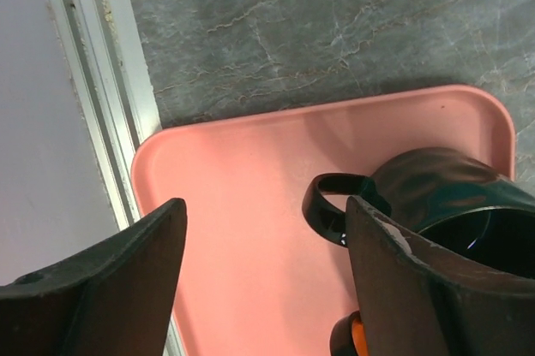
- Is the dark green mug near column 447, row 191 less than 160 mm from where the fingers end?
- Yes.
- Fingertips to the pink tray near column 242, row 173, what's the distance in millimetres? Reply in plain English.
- The pink tray near column 242, row 173 lies roughly 83 mm from the fingertips.
